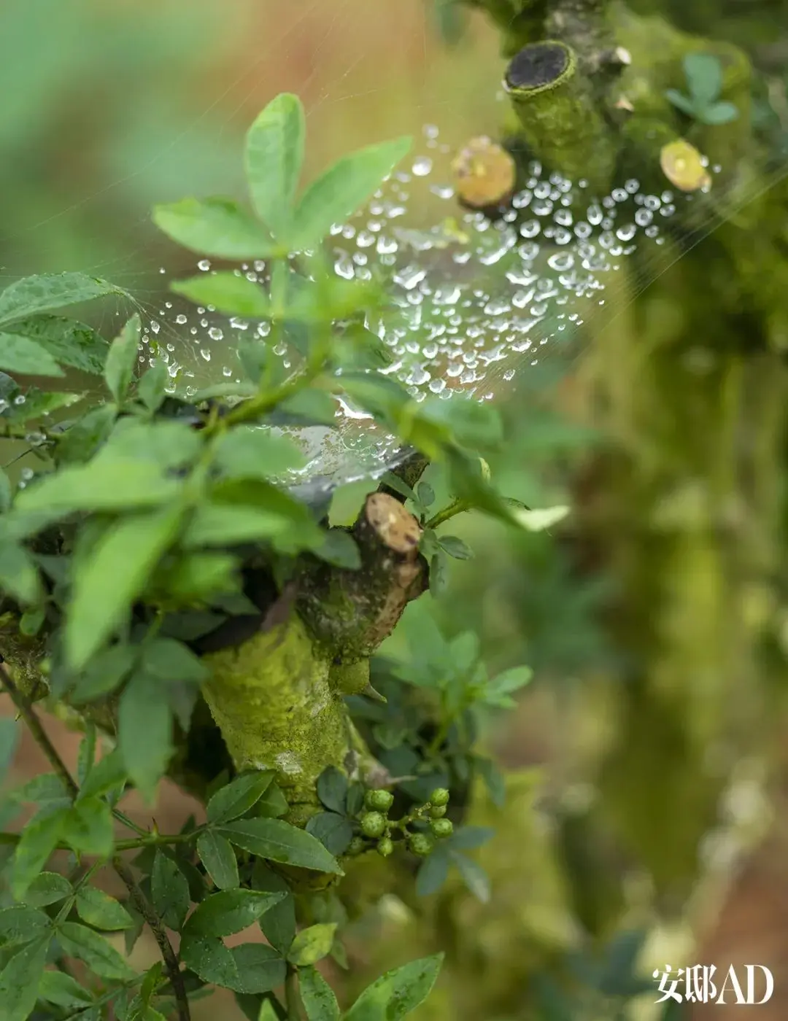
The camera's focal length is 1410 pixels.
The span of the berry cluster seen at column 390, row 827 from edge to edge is 21 millimeters.
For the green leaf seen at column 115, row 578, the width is 14 millimeters.
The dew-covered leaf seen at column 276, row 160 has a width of 14 millimeters.
